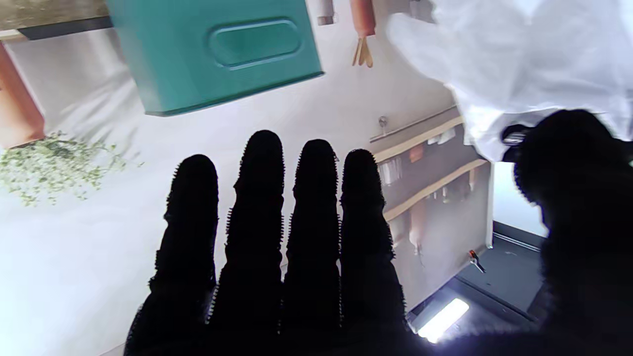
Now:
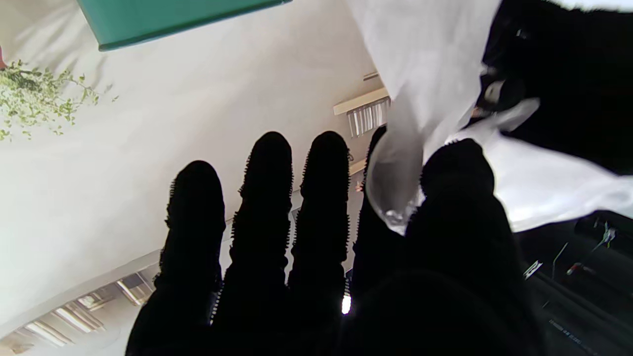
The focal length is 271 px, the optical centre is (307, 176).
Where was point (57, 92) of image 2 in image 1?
[88, 159]
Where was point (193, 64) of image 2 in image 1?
[216, 131]
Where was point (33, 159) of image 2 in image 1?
[54, 224]
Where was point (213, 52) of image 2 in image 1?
[234, 121]
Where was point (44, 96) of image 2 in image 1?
[75, 163]
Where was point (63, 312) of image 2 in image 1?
out of view
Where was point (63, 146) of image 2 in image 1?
[84, 211]
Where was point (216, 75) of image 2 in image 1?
[236, 141]
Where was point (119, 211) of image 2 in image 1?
[130, 278]
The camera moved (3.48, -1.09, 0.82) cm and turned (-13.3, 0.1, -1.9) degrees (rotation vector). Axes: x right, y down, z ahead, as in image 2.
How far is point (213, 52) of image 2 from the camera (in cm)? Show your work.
Match in image 1: (234, 121)
Lens distortion: small
Without the rotation = (234, 121) rotated by (13.3, -0.1, 1.9) degrees = (231, 48)
Disparity in x = 231 - 213 = 18 px
Pixels from centre = 231 - 307 = -76 px
Depth = (focal length × move right - pixels from centre × move ahead) / disparity = (271 × 3.48 - (-76) × 0.82) / 18 = (943.08 - (-62.32)) / 18 = 1005.4 / 18 = 55.9 cm
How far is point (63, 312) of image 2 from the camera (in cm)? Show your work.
Match in image 1: out of view, so can't triangulate
Estimated depth ≈ 64.3 cm
